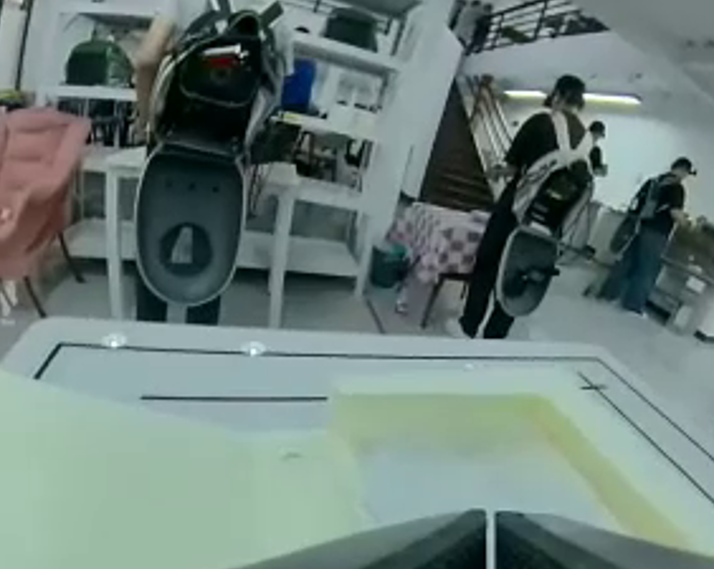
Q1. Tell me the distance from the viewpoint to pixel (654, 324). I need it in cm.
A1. 318

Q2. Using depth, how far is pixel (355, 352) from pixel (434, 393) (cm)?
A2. 16

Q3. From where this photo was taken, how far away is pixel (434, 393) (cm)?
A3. 30

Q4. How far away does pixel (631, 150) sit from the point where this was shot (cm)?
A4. 398

